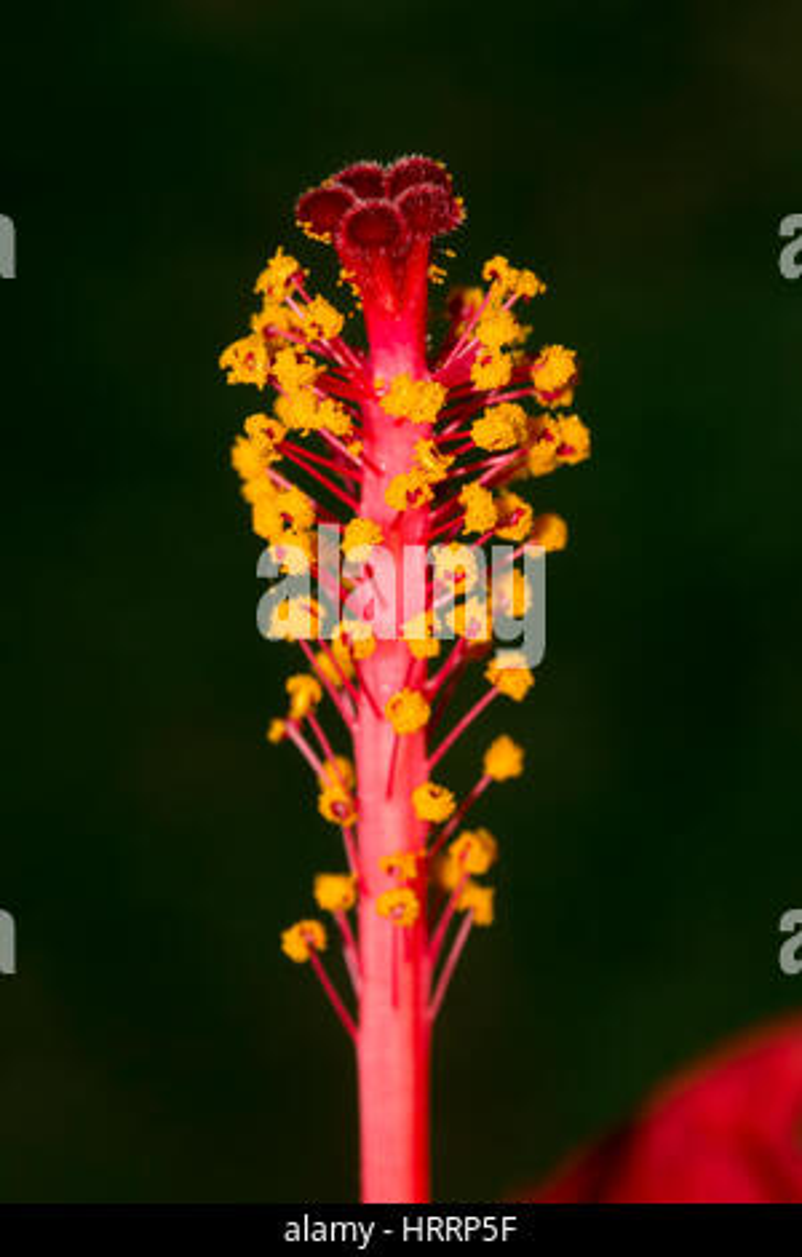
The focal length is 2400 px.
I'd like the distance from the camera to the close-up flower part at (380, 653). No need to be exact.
12 cm
